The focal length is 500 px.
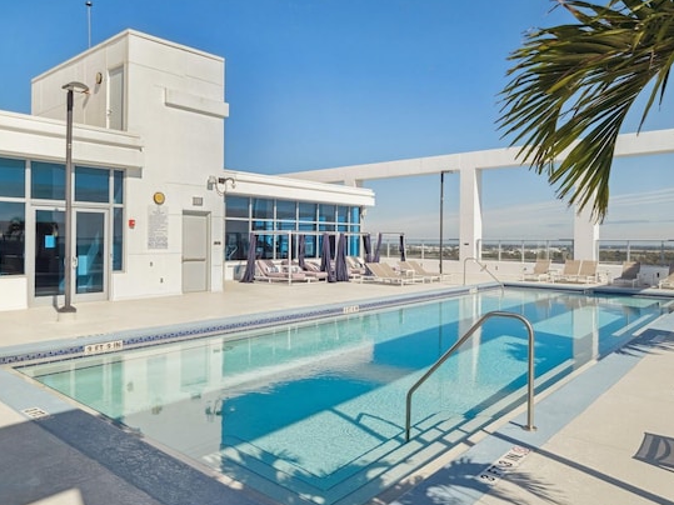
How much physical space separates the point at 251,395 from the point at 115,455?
230cm

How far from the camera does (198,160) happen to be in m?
12.0

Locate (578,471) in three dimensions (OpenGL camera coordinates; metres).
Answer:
(1.43, -1.30, -2.93)

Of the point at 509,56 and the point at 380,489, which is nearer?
the point at 509,56

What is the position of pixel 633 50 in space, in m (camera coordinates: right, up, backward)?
(1.03, 0.70, -1.68)

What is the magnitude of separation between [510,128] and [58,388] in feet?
18.4

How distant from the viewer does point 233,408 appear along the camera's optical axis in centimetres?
519

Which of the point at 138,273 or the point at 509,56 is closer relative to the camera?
the point at 509,56

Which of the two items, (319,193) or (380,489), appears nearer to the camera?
(380,489)

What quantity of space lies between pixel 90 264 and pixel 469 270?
14726 millimetres

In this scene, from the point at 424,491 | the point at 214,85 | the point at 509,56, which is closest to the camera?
the point at 509,56

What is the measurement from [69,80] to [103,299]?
19.3 ft

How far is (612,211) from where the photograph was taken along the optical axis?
2109 cm

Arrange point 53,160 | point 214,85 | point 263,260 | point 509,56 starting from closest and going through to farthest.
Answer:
point 509,56 → point 53,160 → point 214,85 → point 263,260

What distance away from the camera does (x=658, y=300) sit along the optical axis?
13458mm

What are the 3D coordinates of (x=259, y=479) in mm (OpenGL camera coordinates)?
(-551, -1624, -3649)

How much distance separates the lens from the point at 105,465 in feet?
10.5

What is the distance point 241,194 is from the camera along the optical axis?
15.8 metres

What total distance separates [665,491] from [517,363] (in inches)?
173

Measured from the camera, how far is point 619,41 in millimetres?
1703

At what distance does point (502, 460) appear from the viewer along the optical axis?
3.11 metres

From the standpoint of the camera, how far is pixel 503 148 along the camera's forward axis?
19.7 metres

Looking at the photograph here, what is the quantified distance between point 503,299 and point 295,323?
23.0 feet
